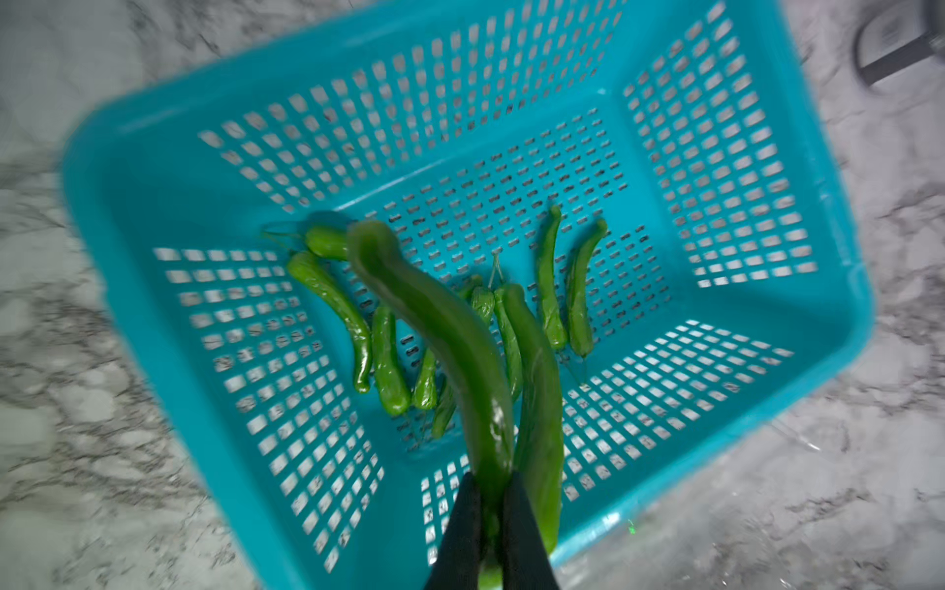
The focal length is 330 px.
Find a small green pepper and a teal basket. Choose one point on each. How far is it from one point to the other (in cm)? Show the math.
Small green pepper: at (389, 377), depth ≈ 22.6 cm
Teal basket: at (434, 117), depth ≈ 21.3 cm
Difference across the image ≈ 16.4 cm
Depth difference = 22.6 - 21.3 = 1.3 cm
Distance = √(difference across the image² + depth difference²) = √(16.4² + 1.3²) = 16.5 cm
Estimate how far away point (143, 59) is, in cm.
21.8
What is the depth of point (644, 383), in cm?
23.1
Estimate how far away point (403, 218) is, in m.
0.246
